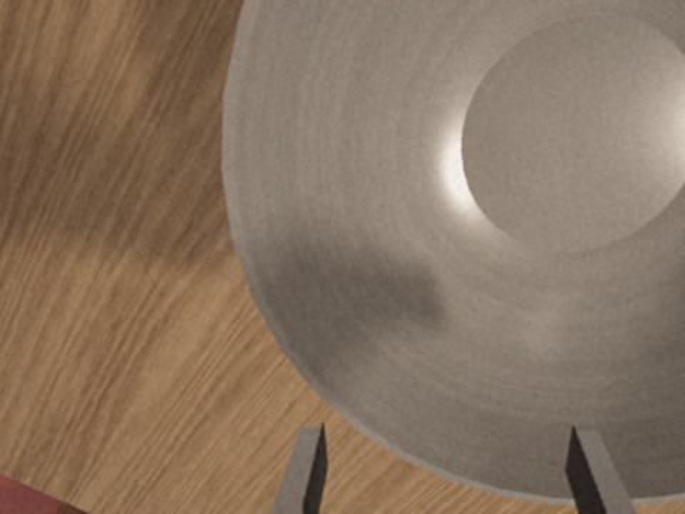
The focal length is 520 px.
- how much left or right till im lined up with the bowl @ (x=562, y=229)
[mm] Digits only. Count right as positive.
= 45
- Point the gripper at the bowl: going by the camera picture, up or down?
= up
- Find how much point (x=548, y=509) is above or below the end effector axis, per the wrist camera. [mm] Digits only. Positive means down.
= 124
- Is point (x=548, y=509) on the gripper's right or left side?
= right
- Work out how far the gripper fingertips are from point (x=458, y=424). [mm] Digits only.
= 33
